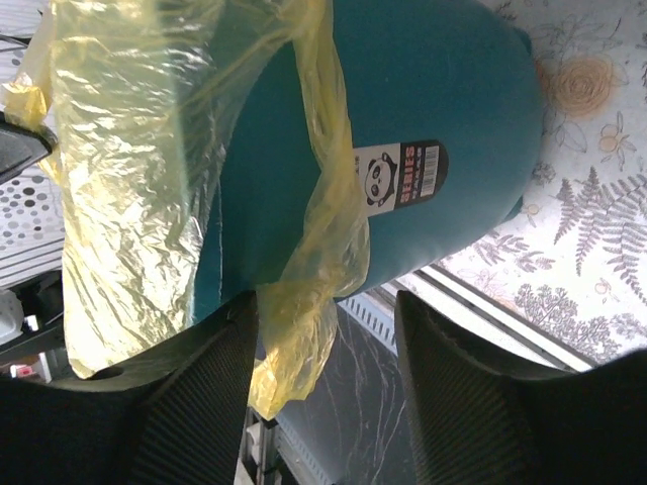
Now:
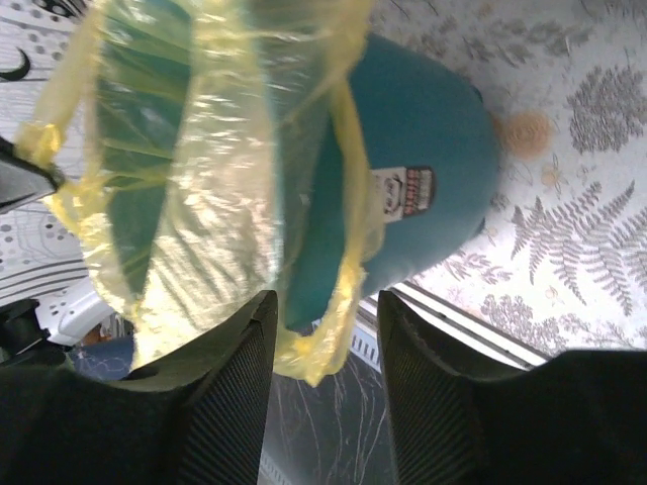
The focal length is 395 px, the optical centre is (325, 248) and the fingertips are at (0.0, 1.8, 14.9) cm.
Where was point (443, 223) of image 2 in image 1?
[461, 208]
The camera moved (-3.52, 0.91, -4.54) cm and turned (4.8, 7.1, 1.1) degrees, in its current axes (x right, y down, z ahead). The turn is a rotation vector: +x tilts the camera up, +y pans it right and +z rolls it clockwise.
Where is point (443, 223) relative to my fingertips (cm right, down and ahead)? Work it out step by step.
Match in image 1: (461, 208)
Lens distortion: small
With the camera's turn undone = (461, 208) rotated by (-4.8, -7.1, -1.1) degrees = (407, 240)
Parallax in x = 407 - 443 = -36 px
Pixels from centre = 407 - 325 = 82 px
Depth = (focal length · move right - pixels from centre · move ahead) / parallax = (395 · (-3.52) - 82 · (-4.54)) / (-36) = (-1390.4 - (-372.28)) / (-36) = -1018.12 / (-36) = 28.3 cm
Right of the camera = (x - centre x) · depth / focal length = (443 - 325) · 28.3 / 395 = 8.5 cm
Down from the camera = (y - centre y) · depth / focal length = (223 - 248) · 28.3 / 395 = -1.8 cm
From the fingertips = (right, down, depth) - fingertips = (8.5, -1.8, 28.3) - (0.0, 1.8, 14.9) = (8.5, -3.6, 13.4) cm
Between the fingers? no
